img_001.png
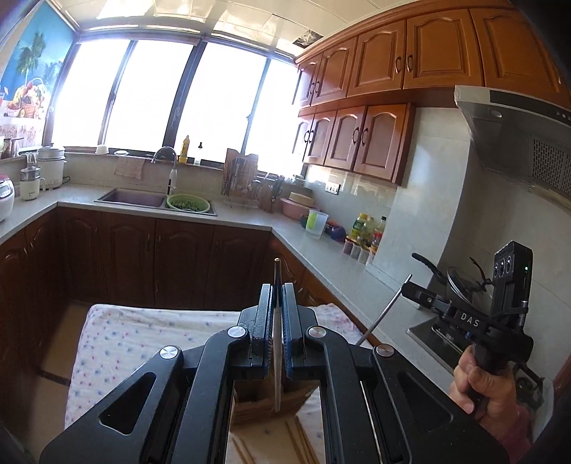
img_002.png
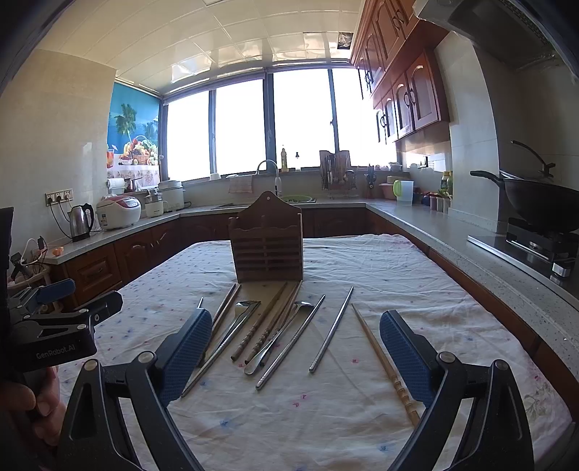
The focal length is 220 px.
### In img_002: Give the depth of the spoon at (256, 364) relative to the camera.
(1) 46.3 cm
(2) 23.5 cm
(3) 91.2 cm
2

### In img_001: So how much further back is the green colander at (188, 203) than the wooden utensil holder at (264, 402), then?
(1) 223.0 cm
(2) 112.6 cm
2

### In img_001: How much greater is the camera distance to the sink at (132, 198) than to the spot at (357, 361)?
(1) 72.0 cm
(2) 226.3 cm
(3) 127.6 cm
3

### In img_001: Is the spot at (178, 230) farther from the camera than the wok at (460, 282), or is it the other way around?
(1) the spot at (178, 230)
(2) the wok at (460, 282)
1

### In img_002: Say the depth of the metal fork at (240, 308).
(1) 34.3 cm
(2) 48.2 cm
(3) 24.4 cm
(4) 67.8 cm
1

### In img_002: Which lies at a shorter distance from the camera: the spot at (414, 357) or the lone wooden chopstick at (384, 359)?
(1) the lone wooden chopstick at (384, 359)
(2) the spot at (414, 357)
2

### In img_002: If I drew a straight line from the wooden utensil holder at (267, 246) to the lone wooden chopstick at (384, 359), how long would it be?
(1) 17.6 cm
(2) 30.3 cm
2

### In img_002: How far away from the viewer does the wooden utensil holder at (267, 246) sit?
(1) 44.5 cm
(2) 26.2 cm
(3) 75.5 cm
1

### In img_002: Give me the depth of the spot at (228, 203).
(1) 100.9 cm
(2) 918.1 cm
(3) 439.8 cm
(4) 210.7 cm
4

